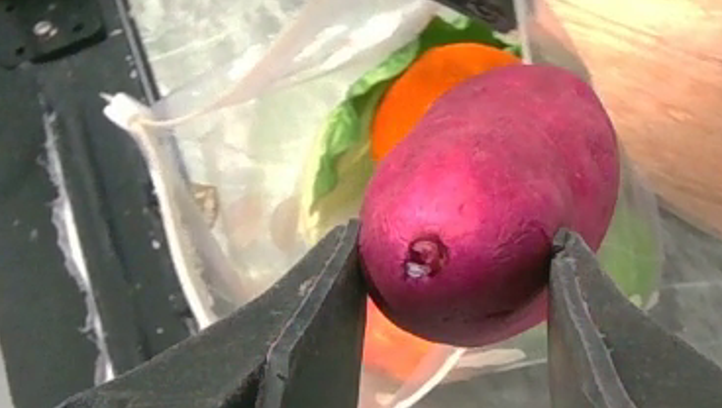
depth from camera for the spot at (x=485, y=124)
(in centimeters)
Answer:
14.8
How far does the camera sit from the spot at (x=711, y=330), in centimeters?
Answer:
44.7
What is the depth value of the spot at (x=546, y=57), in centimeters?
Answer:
27.4
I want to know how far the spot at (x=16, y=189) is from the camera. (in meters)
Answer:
0.563
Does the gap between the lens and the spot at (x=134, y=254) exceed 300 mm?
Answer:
yes
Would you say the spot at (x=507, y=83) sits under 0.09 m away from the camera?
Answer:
no
